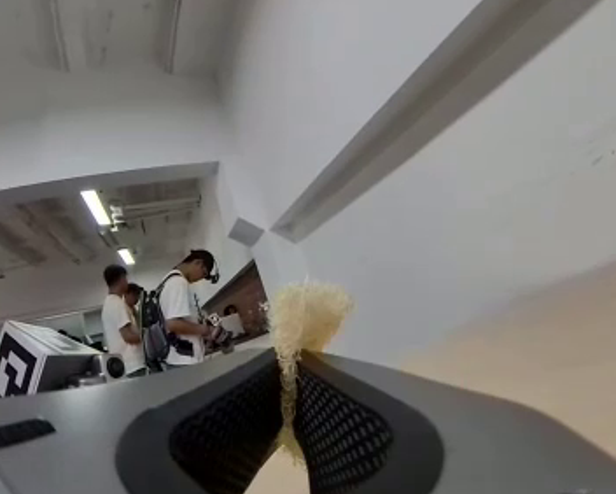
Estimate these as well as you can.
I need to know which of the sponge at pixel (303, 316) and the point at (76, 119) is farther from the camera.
point at (76, 119)

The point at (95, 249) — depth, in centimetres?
397.5

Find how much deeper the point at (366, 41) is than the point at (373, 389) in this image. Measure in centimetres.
64.3

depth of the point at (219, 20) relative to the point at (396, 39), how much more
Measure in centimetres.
87.1

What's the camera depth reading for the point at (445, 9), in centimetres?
49.0

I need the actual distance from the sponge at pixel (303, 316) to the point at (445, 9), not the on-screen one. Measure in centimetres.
82.8

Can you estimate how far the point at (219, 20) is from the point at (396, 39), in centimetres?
167.6

